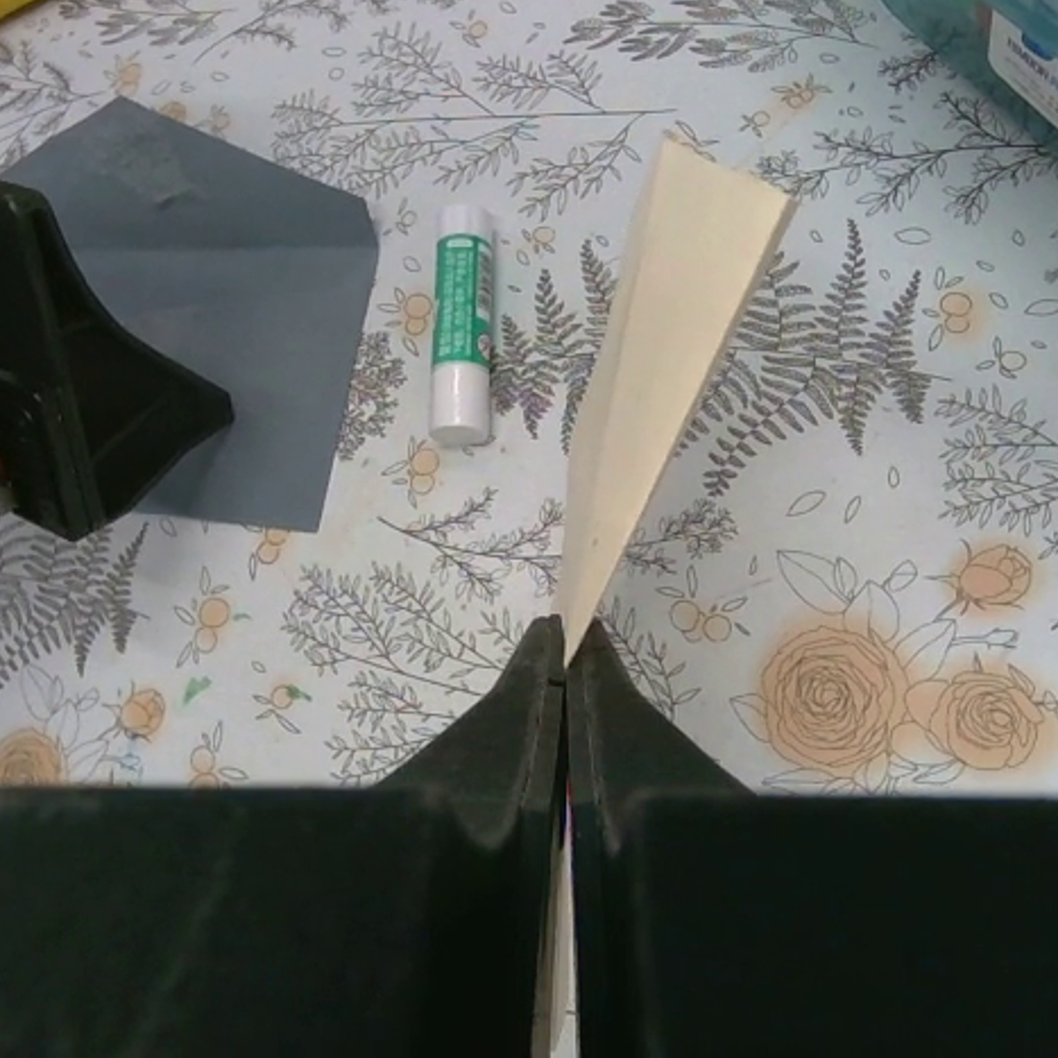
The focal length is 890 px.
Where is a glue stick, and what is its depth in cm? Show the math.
Location: (467, 229)
Edges: (460, 445), (466, 207)
Apparent size = √((466 - 460)² + (445 - 207)²) = 238 px
Physical size ≈ 8.3 cm
Depth = focal length × physical size / apparent size = 890 × 8.3 / 238 = 31.0 cm
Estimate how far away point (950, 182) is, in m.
0.28
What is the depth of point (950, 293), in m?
0.27
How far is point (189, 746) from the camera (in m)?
0.31
